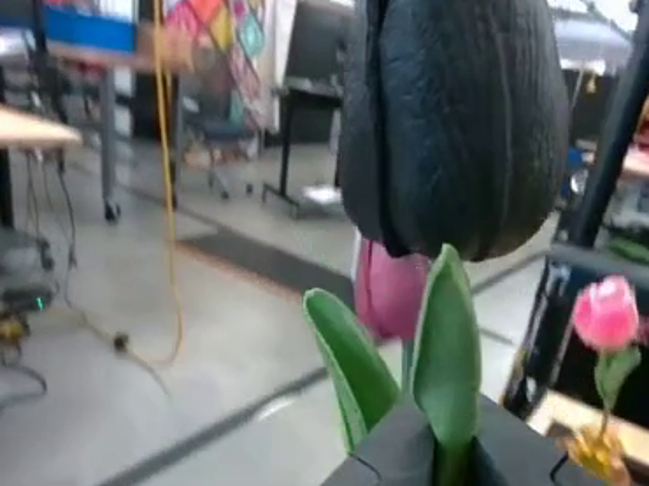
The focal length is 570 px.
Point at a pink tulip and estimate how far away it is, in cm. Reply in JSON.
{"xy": [606, 313], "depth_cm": 31.3}
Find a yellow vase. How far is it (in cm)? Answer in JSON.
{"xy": [593, 450], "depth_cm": 49.9}
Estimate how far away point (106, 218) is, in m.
3.687
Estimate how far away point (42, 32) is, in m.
2.406
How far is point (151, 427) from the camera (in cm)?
188.4
